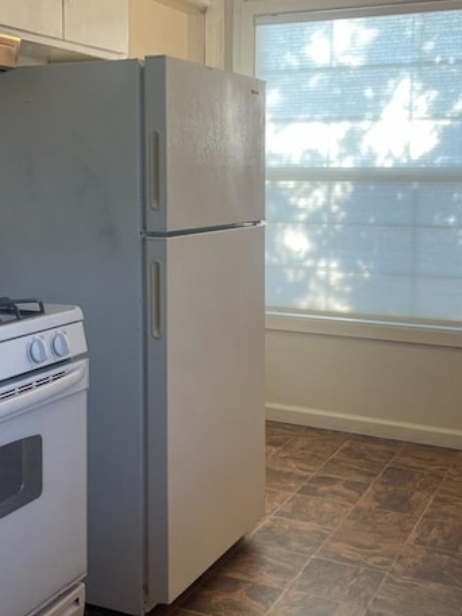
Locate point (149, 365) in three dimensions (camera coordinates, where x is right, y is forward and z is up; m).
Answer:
(-0.23, 2.40, -0.16)

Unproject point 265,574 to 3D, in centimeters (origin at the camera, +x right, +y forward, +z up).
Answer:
(11, 281, -84)

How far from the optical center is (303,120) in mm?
4173

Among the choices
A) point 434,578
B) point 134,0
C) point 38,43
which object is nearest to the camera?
point 38,43

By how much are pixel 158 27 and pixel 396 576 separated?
8.22ft

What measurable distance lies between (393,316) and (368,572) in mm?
1556

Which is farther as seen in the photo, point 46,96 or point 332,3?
point 332,3

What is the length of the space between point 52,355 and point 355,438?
2.44m

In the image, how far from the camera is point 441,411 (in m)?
4.08

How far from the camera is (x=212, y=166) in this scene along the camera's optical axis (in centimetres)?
254

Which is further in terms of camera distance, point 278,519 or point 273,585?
point 278,519

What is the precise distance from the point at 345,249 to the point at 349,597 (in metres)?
1.92

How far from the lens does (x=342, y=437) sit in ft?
13.8

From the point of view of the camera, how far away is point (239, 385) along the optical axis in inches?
111

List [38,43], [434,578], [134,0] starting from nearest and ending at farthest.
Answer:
[38,43]
[434,578]
[134,0]

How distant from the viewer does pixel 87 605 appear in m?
2.60

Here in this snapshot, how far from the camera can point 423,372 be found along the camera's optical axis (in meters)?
4.08

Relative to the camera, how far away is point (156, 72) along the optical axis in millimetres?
2276

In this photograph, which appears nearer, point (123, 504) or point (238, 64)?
point (123, 504)

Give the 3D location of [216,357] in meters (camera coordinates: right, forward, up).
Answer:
(-0.04, 2.66, -0.15)

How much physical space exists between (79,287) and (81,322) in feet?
1.00

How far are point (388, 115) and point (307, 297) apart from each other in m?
0.97

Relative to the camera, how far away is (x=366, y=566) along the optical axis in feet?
9.39
